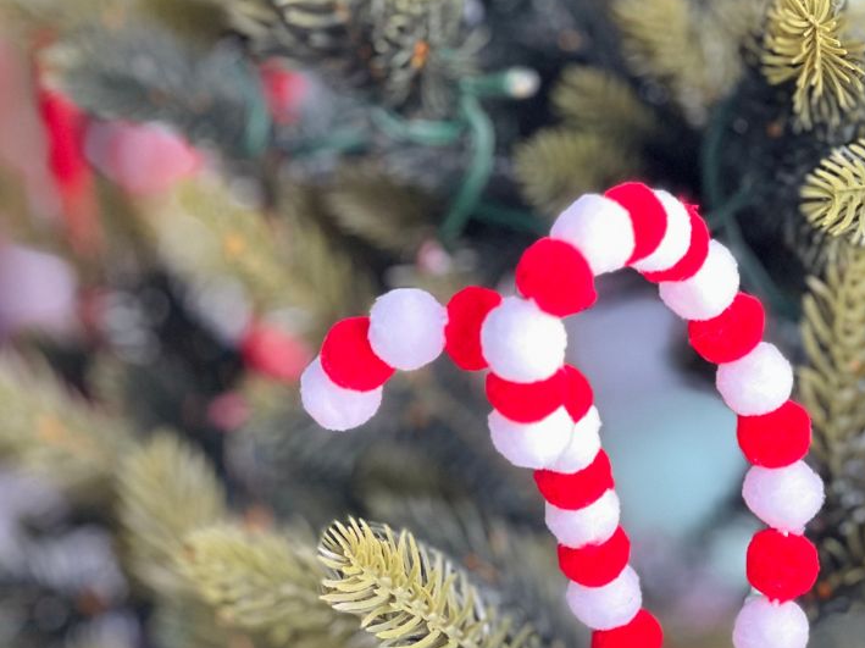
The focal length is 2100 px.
### What width must the gripper clear to close on the red pom pom seen at (556, 277)? Tell me briefly.
Best guess: 0.023 m.

### Looking at the picture, what's the actual width of the white pom pom seen at (524, 342)? Tell me briefly.
Looks like 0.025 m.

### Measure the white pom pom seen at (524, 342) to the pom pom garland seen at (597, 544), straight line. Tell me briefly.
Around 0.075 m.

